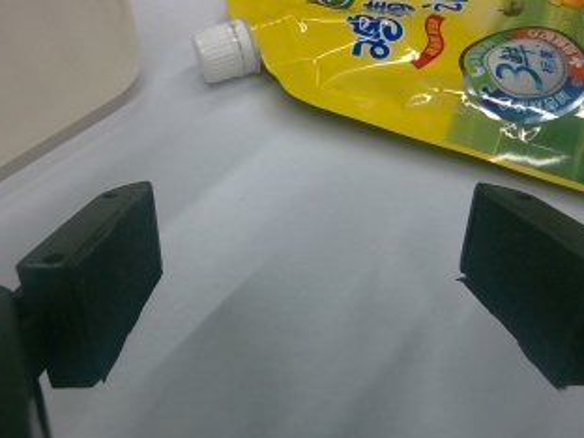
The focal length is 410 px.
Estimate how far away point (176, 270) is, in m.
0.12
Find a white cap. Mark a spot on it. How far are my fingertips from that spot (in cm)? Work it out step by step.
Where the fingertips would meet: at (304, 207), depth ~ 10.8 cm
White cap: at (227, 51), depth ~ 15.4 cm
Ahead = object depth - fingertip depth = 15.4 - 10.8 = 4.6 cm
Right of the fingertips ~ -2.7 cm
Down from the fingertips ~ -6.1 cm
Distance = sqrt(ahead**2 + right**2 + down**2) = sqrt(4.6**2 + (-2.7)**2 + (-6.1)**2) = 8.1 cm
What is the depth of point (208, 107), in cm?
15.9
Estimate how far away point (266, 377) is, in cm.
10.7
